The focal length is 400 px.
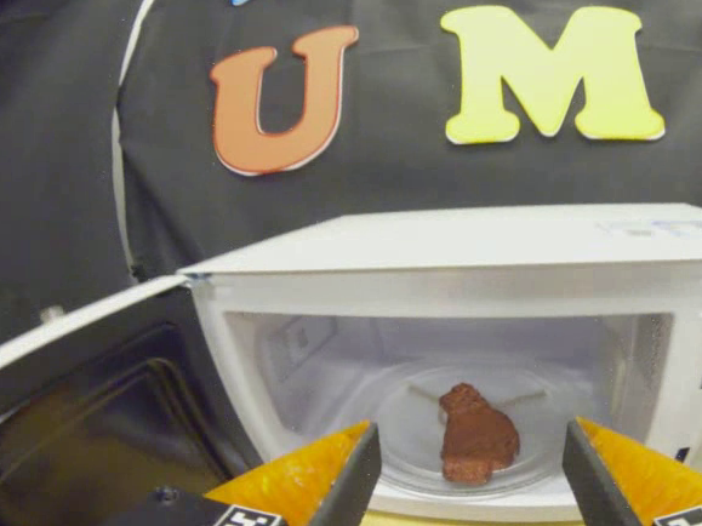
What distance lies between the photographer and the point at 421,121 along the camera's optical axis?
1.946 feet

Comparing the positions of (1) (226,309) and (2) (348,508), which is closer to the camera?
(2) (348,508)

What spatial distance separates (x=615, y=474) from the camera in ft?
0.263

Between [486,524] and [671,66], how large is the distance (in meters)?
0.770

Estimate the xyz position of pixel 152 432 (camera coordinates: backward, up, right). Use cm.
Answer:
(-19.0, -10.6, -12.6)

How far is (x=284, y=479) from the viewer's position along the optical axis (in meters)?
0.106

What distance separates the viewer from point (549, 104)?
50.9 cm

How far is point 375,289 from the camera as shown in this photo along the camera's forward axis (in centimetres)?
19.8

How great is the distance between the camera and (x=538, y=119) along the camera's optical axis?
52.0 centimetres

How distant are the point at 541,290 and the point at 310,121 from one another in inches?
23.08

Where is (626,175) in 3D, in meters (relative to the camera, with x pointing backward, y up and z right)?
(-0.475, 0.164, 0.412)

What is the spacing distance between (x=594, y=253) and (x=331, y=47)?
658 millimetres

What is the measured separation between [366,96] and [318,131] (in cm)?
10.7

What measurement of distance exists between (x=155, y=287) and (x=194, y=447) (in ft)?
0.387

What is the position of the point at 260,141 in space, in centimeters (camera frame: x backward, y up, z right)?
(-66.7, 24.6, -17.6)

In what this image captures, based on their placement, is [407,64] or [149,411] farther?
[407,64]

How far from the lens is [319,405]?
14.42 inches

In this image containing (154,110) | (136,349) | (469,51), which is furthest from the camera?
(154,110)

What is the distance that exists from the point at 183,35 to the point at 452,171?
0.665 metres

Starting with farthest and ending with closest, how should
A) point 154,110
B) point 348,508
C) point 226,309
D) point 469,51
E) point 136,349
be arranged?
point 154,110 > point 469,51 > point 226,309 > point 136,349 > point 348,508

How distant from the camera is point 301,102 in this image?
646mm

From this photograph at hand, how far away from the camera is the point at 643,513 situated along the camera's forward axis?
5.8 cm

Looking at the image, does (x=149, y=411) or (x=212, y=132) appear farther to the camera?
(x=212, y=132)
